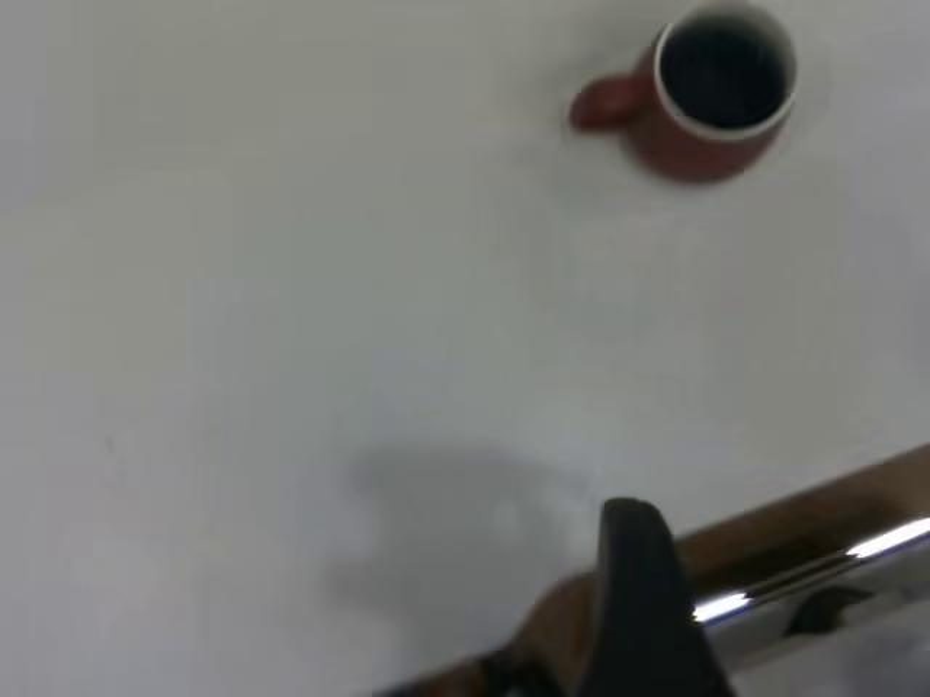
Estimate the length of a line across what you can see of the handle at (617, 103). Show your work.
Actual size ≈ 4.2 cm
Edges: (573, 103), (644, 103)
Size in pixels = 644 - 573 = 71 px
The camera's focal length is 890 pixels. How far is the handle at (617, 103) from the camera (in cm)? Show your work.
Depth = focal length · actual size / size in pixels = 890 · 4.2 / 71 = 52.6 cm
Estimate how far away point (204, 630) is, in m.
0.570
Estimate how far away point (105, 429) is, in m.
0.580
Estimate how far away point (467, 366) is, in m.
0.576
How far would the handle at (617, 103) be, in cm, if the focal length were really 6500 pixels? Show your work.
Depth = focal length · actual size / size in pixels = 6500 · 4.2 / 71 = 384.5 cm
